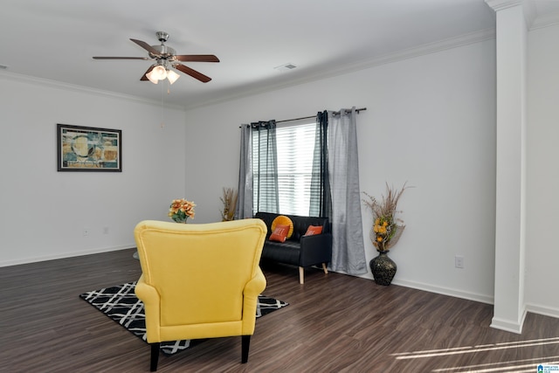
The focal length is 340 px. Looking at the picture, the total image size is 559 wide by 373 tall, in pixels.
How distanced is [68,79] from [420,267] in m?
5.59

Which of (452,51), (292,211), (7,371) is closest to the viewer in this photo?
(7,371)

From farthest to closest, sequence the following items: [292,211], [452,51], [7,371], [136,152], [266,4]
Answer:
1. [136,152]
2. [292,211]
3. [452,51]
4. [266,4]
5. [7,371]

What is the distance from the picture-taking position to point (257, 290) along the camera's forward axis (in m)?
2.27

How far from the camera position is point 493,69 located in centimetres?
340

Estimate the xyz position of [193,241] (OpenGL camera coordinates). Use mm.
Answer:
(-540, -346, -2105)

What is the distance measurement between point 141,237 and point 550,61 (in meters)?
3.85

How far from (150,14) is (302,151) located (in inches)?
106

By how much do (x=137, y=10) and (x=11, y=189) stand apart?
361 cm

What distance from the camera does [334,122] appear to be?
4535 mm

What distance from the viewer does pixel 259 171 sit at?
18.0 feet

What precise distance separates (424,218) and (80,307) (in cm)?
376

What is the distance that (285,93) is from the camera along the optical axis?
207 inches

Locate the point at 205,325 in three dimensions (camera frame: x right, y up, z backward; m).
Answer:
(-0.49, -0.92, -2.23)

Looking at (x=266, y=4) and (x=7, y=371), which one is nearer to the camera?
(x=7, y=371)

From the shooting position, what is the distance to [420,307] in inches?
130

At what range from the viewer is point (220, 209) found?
251 inches

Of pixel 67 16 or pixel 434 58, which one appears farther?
pixel 434 58

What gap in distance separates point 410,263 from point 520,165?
1.69 metres

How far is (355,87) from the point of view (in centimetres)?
443

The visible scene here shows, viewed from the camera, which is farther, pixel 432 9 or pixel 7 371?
pixel 432 9

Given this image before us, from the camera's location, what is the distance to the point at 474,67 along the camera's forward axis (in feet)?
11.6

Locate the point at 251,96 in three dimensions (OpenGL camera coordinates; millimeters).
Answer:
(-490, 1554, -5789)
